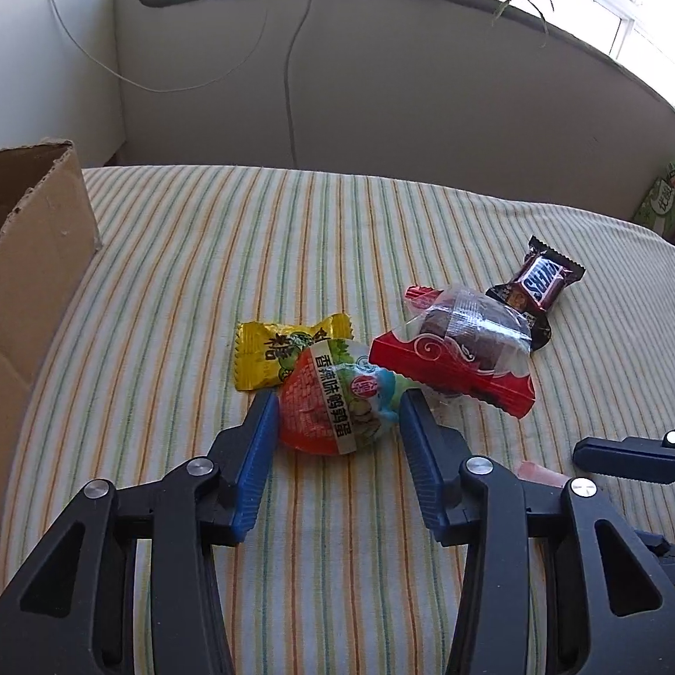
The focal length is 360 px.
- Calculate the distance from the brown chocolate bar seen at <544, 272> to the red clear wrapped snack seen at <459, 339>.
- The vector from the brown chocolate bar seen at <544, 272> to the red clear wrapped snack seen at <459, 339> has a length of 10.6 centimeters.
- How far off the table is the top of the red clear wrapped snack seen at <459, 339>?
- The top of the red clear wrapped snack seen at <459, 339> is 4.5 centimeters above the table.
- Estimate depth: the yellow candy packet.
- The yellow candy packet is at a depth of 13.4 centimeters.
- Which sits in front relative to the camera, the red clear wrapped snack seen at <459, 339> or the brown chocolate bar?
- Between the red clear wrapped snack seen at <459, 339> and the brown chocolate bar, the one closer to the camera is the red clear wrapped snack.
